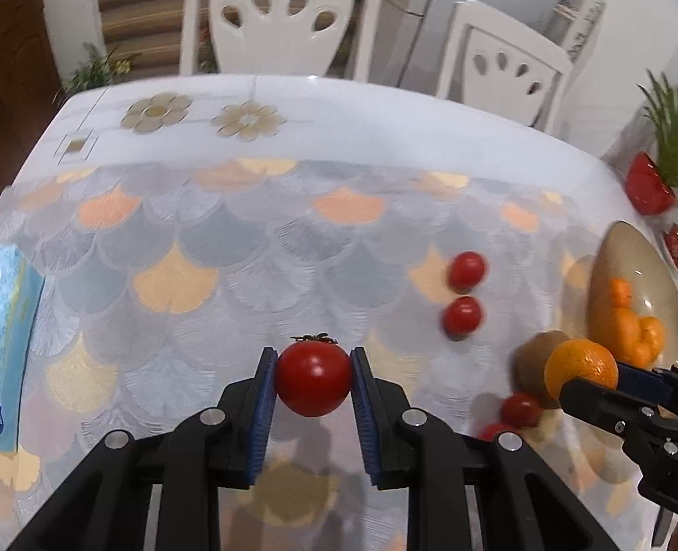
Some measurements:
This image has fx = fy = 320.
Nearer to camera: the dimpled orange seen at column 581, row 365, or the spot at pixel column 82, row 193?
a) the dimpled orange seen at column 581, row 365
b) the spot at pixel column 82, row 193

a)

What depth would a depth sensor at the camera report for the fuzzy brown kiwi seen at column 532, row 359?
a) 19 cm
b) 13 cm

a)

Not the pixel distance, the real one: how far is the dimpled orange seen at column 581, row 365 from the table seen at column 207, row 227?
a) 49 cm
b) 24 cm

b)

